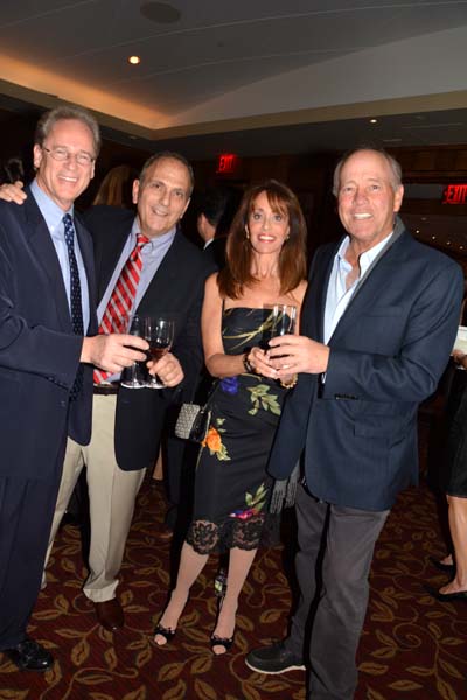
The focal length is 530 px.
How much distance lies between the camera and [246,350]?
88.4 inches

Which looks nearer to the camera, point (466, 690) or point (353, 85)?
point (466, 690)

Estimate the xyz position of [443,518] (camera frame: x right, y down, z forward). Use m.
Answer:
(1.67, 1.35, 4.26)

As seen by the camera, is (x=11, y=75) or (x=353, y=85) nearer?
(x=353, y=85)

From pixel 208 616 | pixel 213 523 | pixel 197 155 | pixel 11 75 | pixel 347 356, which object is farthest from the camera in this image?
pixel 197 155

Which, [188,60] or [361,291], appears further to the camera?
[188,60]

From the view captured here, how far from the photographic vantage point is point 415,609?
2965 mm

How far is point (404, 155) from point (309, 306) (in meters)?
6.29

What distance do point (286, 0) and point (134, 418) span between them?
4581 millimetres

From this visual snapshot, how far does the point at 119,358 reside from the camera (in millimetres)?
1685

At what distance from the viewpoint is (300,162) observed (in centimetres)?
900

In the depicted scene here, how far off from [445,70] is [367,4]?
1266 millimetres

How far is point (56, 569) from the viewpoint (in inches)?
112

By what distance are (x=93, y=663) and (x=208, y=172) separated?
30.6ft

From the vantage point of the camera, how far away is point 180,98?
8258mm

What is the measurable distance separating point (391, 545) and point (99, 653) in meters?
2.22

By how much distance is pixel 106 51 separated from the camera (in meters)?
6.77

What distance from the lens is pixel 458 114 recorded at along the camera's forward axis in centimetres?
589

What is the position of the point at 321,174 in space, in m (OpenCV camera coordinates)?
(1.43, -2.84, 8.63)

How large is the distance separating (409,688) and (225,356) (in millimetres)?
1652

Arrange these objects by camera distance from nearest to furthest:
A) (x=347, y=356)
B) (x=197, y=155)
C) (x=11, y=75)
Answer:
(x=347, y=356), (x=11, y=75), (x=197, y=155)

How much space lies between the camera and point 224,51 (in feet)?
21.2

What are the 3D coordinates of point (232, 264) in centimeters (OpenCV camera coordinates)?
(0, -38, 236)
